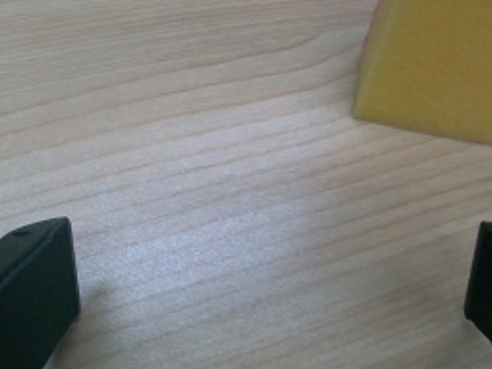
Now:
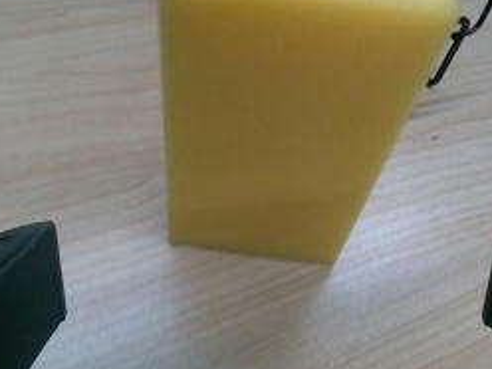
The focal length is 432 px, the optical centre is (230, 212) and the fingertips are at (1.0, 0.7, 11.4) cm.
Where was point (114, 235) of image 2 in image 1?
[278, 103]
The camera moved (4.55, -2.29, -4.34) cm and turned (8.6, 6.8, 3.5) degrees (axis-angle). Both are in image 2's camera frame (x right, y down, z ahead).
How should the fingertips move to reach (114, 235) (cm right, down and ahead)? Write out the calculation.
Same point in image 1: (278, 103)
Lens distortion: small
With the camera's turn undone = (278, 103) rotated by (-8.6, -6.8, -3.5) degrees = (221, 169)
Parallax in x = 221 - 114 = 107 px
Pixels from centre = 221 - 230 = -9 px
Depth = (focal length · move right - pixels from centre · move ahead) / parallax = (432 · 4.55 - (-9) · (-4.34)) / 107 = (1965.6 - 39.06) / 107 = 1926.54 / 107 = 18.0 cm
Right of the camera = (x - centre x) · depth / focal length = (114 - 230) · 18.0 / 432 = -4.8 cm
Down from the camera = (y - centre y) · depth / focal length = (235 - 212) · 18.0 / 432 = 1.0 cm
From the fingertips = (right, down, depth) - fingertips = (-4.8, 1.0, 18.0) - (1.0, 0.7, 11.4) = (-5.8, 0.3, 6.6) cm
If I closed now, would that point be between the fingertips? no
